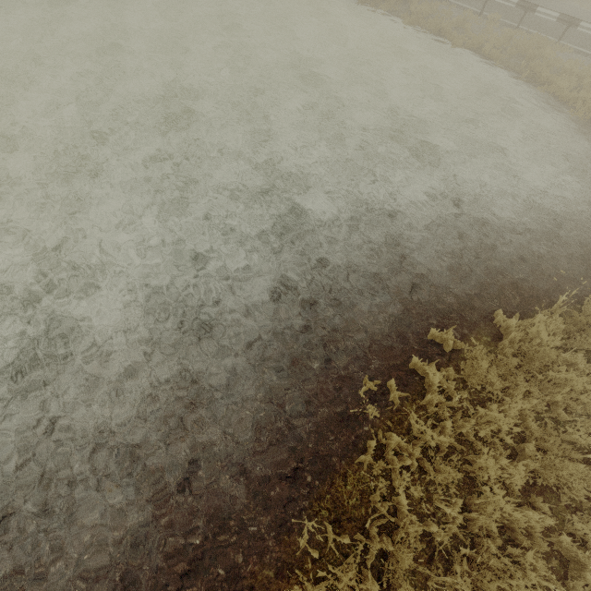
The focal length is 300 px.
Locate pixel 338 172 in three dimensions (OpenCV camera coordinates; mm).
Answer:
(1162, -3336, 7996)

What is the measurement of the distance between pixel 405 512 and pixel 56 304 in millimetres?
6481

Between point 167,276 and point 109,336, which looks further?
point 167,276

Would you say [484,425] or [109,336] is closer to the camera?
[484,425]

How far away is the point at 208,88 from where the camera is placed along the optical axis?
1010 centimetres

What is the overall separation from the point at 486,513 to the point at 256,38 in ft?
56.0

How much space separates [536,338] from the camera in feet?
16.4

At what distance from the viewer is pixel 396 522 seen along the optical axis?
3.83 meters

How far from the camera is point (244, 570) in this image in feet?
11.6

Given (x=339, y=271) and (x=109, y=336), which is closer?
(x=109, y=336)

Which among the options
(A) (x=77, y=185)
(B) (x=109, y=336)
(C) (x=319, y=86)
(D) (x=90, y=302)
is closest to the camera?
(B) (x=109, y=336)

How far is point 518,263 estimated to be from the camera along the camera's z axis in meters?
6.60

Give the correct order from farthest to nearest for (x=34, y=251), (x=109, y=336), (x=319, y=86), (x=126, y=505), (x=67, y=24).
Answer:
(x=67, y=24), (x=319, y=86), (x=34, y=251), (x=109, y=336), (x=126, y=505)

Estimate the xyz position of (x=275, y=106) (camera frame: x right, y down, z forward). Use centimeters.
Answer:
(-66, -624, 976)

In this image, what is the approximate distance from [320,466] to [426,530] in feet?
5.05

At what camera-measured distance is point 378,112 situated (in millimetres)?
10055

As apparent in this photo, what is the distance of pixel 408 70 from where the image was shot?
40.0 ft

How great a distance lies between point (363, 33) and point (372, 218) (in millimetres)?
12894

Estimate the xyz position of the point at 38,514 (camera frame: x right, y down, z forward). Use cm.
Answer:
(-323, 275, 371)

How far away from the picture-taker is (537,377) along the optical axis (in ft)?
16.7

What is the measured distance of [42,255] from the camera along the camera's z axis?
5.92 meters

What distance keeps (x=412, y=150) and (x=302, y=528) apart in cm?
959

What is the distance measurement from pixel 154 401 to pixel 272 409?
1.81 m
